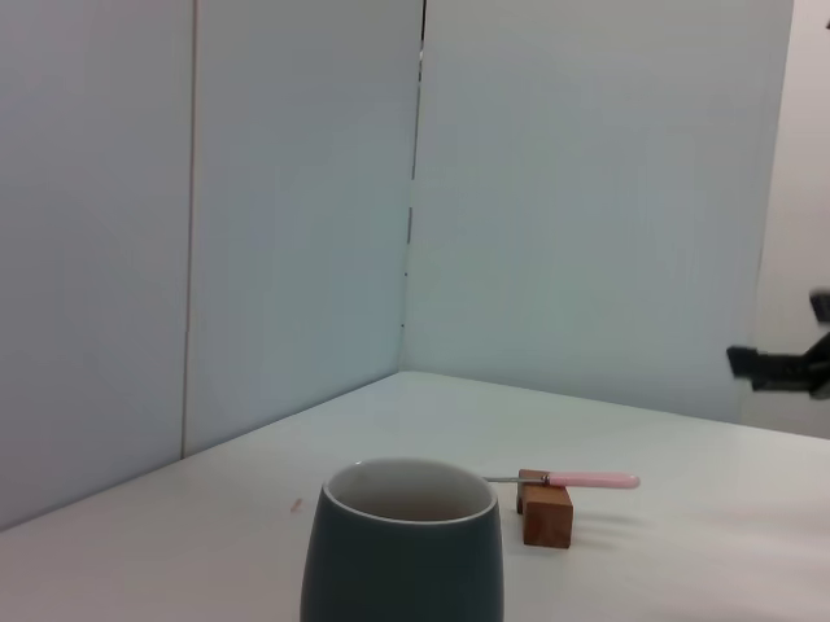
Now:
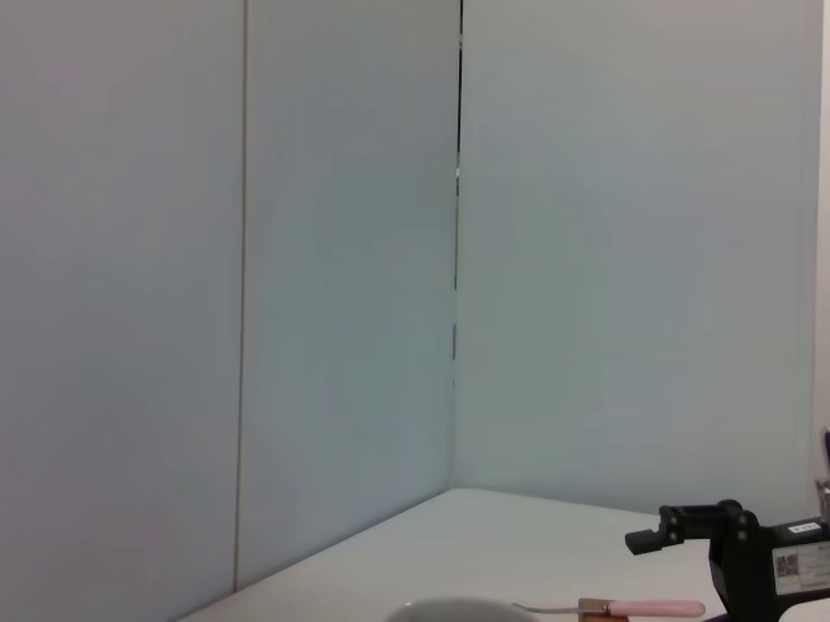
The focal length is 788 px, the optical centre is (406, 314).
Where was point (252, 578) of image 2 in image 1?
[200, 446]
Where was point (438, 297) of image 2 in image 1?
[396, 180]
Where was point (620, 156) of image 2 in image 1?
[588, 39]
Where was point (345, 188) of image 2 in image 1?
[303, 54]
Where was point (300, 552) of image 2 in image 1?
[249, 423]
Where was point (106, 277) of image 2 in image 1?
[47, 127]
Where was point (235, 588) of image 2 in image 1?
[183, 455]
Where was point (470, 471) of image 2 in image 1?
[419, 355]
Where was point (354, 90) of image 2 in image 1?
out of view
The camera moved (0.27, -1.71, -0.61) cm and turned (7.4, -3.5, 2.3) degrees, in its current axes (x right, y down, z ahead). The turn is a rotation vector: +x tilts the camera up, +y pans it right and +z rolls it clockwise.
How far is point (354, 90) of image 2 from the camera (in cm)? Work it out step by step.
Same point in image 1: out of view, so can't triangulate
Depth ≈ 77.0 cm
